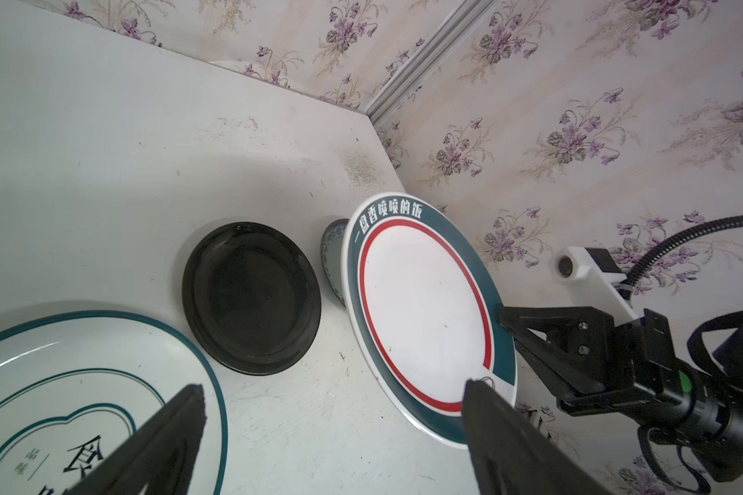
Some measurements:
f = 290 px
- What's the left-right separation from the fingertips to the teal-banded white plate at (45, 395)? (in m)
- 0.183 m to the left to line up with the teal-banded white plate at (45, 395).
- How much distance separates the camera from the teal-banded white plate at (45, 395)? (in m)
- Roughly 0.183 m.
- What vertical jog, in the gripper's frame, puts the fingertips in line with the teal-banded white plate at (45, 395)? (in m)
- The up/down offset of the teal-banded white plate at (45, 395) from the tool axis, in the gripper's frame, is 0.080 m down.
